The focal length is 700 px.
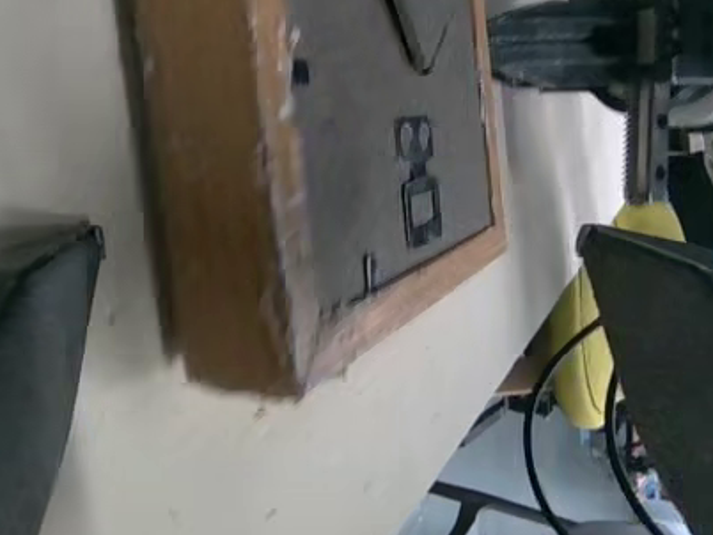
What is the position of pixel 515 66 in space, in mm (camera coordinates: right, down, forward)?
(55, -71, 246)

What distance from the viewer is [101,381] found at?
102 millimetres

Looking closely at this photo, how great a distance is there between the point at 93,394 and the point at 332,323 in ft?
0.129

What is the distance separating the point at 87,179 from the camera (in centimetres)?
9.8

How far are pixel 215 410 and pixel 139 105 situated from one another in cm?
5.5

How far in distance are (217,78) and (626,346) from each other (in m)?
0.067

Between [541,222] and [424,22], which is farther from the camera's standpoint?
[541,222]

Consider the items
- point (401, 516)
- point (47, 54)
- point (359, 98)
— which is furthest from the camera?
point (401, 516)

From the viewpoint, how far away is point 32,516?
0.074 m

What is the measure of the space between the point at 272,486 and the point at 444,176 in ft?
0.273

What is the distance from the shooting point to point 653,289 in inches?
3.55

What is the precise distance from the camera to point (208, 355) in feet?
0.359

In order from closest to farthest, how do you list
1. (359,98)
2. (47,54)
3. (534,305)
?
(47,54) < (359,98) < (534,305)

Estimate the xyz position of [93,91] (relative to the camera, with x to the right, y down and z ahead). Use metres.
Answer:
(-0.039, -0.026, 0.099)

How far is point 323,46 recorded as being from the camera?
11.5 centimetres

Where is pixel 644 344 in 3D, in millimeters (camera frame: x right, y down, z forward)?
(36, 10, 92)

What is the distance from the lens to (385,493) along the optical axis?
7.41 inches

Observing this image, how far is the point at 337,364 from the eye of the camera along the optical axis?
0.387ft

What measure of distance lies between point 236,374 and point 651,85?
0.206m

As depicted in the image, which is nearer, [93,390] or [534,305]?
[93,390]

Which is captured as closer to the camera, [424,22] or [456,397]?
[424,22]

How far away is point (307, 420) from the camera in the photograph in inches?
6.02
